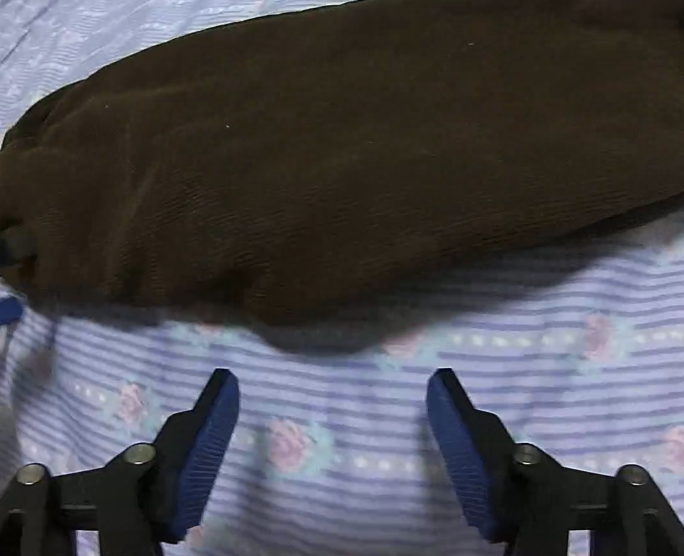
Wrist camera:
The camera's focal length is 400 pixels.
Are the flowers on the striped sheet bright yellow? No, they are pink.
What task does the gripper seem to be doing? It seems to be handling or folding a piece of clothing laid out on a bed.
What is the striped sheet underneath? A dark brown piece of fabric.
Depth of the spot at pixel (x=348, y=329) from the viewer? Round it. 0.16 m
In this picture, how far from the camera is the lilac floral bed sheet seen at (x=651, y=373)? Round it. 0.12 m
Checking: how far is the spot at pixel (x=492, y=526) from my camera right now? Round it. 0.06 m
